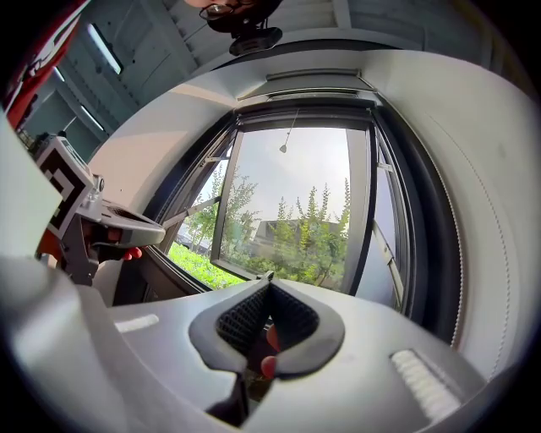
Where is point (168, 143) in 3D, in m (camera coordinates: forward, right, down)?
(0.352, -0.363, -0.263)

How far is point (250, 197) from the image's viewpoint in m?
0.611

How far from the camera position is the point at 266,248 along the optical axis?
0.568 metres

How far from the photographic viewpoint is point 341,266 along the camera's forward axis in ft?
1.471

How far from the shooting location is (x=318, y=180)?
20.04 inches

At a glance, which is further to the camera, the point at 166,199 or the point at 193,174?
the point at 193,174

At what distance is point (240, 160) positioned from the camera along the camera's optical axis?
646 mm

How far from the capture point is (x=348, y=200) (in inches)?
18.17

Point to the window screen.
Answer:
(292,79)

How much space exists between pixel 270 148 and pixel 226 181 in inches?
11.06

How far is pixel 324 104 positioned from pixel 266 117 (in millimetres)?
279

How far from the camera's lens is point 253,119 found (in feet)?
1.894

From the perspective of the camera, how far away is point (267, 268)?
0.560 metres

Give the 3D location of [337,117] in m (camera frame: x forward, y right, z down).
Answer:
(0.441, 0.298, -0.432)

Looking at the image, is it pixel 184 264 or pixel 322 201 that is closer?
pixel 322 201

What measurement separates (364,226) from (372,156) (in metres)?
0.271

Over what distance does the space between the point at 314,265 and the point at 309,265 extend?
0.069 ft

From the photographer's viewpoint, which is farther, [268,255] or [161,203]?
[268,255]
